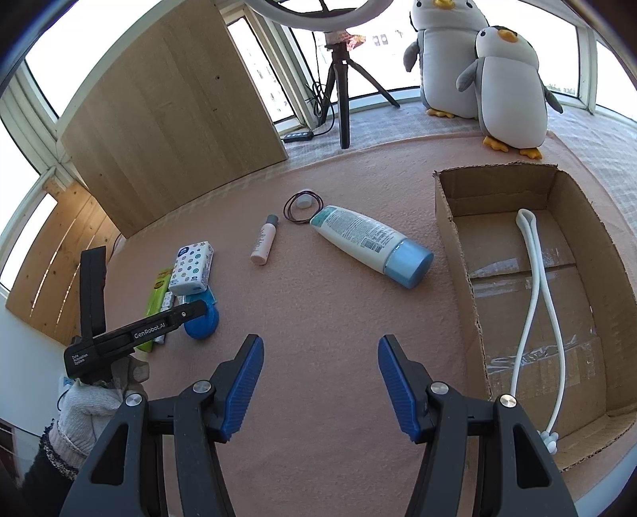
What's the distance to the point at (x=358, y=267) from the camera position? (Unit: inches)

9.6 inches from the camera.

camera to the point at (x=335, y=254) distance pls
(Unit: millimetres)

Approximately 263 millimetres.

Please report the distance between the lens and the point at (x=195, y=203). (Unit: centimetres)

Roughly 45.5 centimetres.

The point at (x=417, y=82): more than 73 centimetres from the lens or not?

no

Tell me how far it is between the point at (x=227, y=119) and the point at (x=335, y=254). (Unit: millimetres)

Best guess: 318 millimetres.

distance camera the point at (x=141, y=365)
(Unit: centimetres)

It's 19.9 centimetres away.

